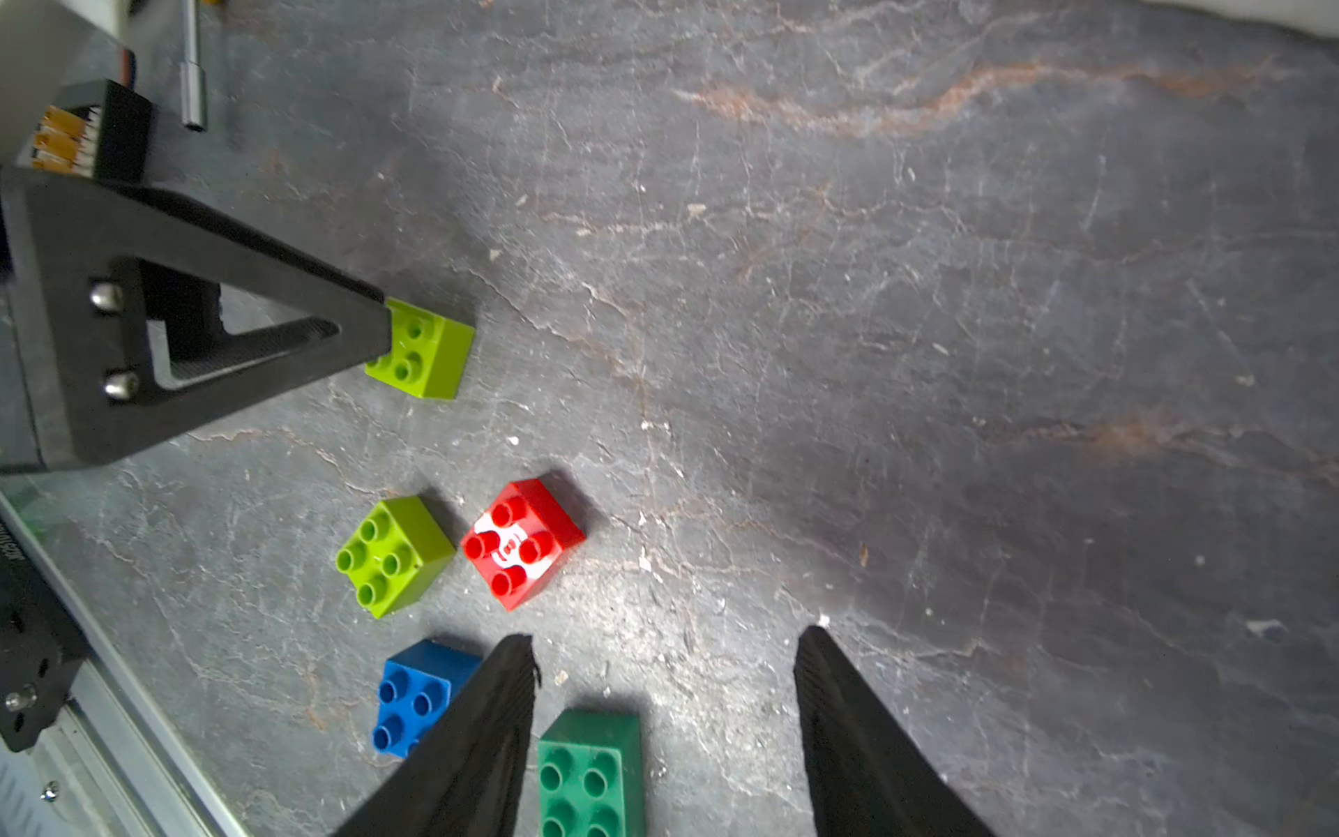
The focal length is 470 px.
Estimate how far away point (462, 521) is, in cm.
20.0
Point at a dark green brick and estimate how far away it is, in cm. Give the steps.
Position in the image: (591, 768)
Edge pixels: (538, 774), (643, 770)
Size in pixels = √((643 − 538)² + (774 − 770)²) = 105 px
Real size ≈ 3.6 cm
Depth = focal length × real size ÷ size in pixels = 470 × 3.6 ÷ 105 = 16.1 cm
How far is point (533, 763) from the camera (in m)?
0.184
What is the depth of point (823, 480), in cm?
16.1
